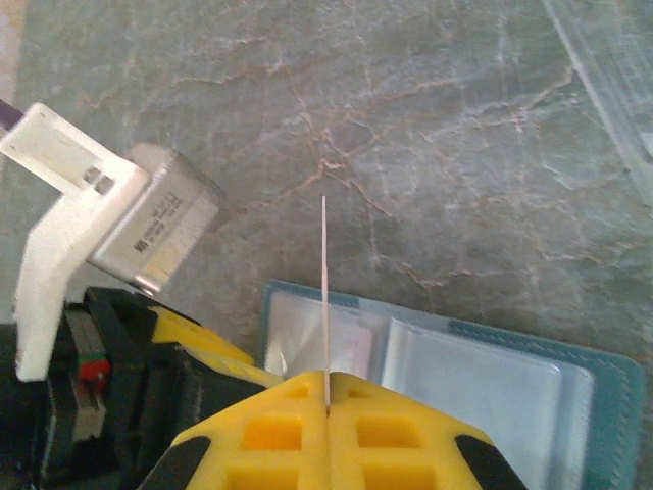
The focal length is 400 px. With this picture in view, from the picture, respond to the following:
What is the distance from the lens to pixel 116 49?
12.38 inches

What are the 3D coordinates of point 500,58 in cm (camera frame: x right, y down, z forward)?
(6.4, -6.9, 15.0)

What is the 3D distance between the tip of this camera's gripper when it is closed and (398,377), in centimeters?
7.7

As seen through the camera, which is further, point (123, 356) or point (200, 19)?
point (200, 19)

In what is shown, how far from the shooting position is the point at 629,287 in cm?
12.4

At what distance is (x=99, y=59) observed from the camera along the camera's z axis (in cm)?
33.0

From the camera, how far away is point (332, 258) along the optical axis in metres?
0.19

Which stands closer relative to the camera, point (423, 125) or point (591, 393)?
point (591, 393)

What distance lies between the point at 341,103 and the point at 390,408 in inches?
5.97

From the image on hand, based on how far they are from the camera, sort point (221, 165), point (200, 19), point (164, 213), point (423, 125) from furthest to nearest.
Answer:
point (200, 19)
point (221, 165)
point (423, 125)
point (164, 213)

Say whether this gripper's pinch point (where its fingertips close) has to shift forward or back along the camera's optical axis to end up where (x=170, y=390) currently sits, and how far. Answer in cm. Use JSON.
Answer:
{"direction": "forward", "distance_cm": 3.8}

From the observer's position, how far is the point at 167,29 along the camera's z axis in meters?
0.28

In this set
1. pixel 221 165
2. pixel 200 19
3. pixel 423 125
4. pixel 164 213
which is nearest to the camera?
pixel 164 213

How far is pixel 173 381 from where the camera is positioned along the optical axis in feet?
0.43

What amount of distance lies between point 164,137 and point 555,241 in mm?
243

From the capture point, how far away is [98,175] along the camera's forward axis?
0.384 ft

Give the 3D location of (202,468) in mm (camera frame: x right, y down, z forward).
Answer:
(-18, 32, 56)

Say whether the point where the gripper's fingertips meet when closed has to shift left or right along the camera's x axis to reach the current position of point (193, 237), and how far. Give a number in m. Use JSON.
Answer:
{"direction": "left", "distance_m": 0.044}

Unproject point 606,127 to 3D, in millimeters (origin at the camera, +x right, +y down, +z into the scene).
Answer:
(90, -38, 129)

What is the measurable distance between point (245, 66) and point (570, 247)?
7.52 inches

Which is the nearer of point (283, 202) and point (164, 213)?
point (164, 213)

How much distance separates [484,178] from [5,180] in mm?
511

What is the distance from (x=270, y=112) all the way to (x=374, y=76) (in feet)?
0.21

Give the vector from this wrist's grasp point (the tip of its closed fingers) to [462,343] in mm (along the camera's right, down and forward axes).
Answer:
(48, 2, 53)

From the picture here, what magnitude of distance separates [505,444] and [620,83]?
4.91 inches

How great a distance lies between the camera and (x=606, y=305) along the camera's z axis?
127mm

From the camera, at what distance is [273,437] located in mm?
73
